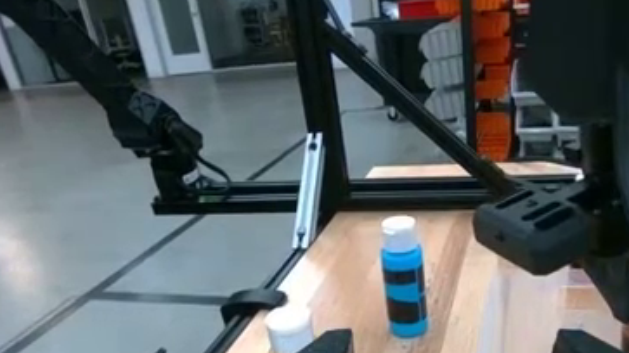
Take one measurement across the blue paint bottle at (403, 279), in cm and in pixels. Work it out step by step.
Real size: about 10.5 cm
Edge pixels: (398, 216), (409, 337)
Apparent size = sqrt((409 - 398)^2 + (337 - 216)^2) = 121 px
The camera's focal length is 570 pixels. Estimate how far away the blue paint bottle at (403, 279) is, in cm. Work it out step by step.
Depth = focal length * real size / apparent size = 570 * 10.5 / 121 = 49.5 cm
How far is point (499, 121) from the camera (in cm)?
268.1
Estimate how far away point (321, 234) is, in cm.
70.4
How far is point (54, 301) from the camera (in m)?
2.590
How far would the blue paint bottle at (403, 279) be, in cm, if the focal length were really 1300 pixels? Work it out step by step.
Depth = focal length * real size / apparent size = 1300 * 10.5 / 121 = 112.8 cm
